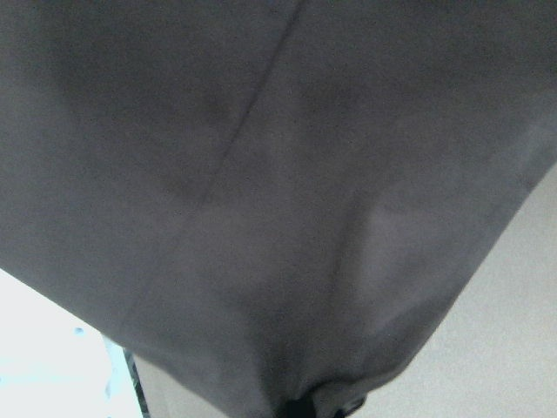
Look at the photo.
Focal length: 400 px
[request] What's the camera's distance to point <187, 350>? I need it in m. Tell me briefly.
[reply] Somewhere near 0.163 m.
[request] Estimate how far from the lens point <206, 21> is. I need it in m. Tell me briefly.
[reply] 0.148 m.
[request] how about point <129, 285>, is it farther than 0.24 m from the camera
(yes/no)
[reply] No.
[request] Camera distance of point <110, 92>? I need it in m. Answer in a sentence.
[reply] It's roughly 0.150 m from the lens.
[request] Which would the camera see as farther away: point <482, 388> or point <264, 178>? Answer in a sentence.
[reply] Point <482, 388> sits farther back.
